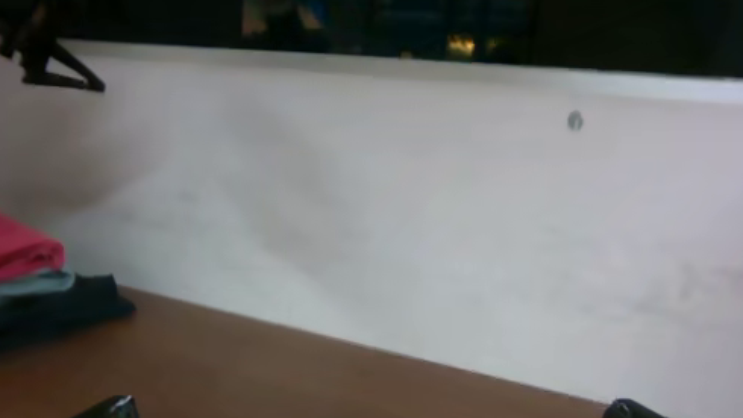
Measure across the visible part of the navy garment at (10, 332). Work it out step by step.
Actual size ~ 5.5 cm
Edge pixels: (3, 305), (14, 348)
Size in pixels = sqrt((14 - 3)**2 + (348 - 305)**2) = 44 px
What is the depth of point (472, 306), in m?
0.637
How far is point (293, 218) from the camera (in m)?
0.695
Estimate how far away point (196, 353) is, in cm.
63.0
